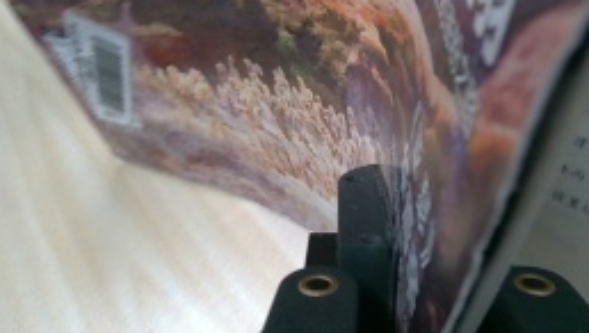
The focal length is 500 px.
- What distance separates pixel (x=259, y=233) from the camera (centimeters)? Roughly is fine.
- 17 cm
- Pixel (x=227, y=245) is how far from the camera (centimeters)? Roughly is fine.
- 18 cm
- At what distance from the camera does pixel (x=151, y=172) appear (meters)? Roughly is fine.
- 0.21 m
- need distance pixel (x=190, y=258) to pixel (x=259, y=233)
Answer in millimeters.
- 25 mm
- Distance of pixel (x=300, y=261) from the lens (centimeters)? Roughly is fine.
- 16 cm
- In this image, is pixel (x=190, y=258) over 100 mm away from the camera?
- yes
